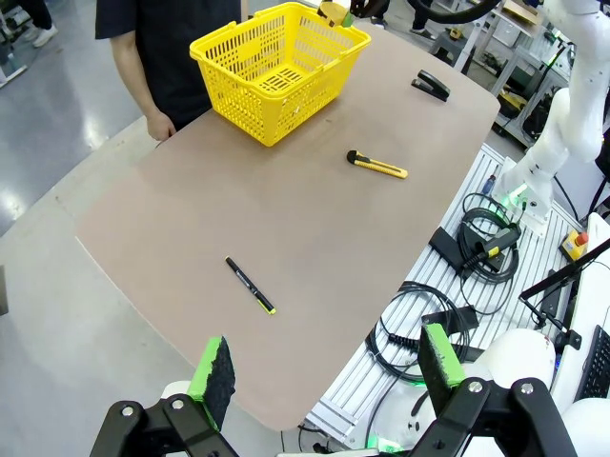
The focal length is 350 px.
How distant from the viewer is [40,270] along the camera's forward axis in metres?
1.406

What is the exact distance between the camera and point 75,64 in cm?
217.4

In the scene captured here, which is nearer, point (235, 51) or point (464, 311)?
point (235, 51)

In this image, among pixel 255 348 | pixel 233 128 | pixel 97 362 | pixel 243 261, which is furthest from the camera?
pixel 97 362

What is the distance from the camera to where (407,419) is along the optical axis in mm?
599

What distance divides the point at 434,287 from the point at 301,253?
1.258 ft

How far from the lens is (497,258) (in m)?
0.852

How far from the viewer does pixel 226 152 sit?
2.425 feet

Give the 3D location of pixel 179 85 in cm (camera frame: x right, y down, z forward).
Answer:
(-35.3, -41.9, 88.6)

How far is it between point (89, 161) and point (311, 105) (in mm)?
1635

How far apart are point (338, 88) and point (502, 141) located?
2.059 metres

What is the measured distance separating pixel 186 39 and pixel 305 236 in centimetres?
61.1

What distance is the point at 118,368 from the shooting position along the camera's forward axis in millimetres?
1271

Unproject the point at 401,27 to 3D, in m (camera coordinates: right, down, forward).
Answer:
(0.963, -1.993, 2.865)

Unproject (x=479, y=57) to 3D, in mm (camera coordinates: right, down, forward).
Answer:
(1645, -1617, 2632)

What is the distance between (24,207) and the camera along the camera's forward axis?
1.558 metres

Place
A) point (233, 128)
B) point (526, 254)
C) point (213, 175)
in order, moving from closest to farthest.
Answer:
point (213, 175)
point (233, 128)
point (526, 254)

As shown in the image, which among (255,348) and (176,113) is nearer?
(255,348)

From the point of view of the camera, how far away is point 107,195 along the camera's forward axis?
0.654 m

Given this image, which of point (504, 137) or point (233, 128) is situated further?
point (504, 137)

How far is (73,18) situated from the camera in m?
2.523

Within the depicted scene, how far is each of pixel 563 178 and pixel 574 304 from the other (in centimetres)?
166.4

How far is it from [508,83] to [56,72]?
375.4cm
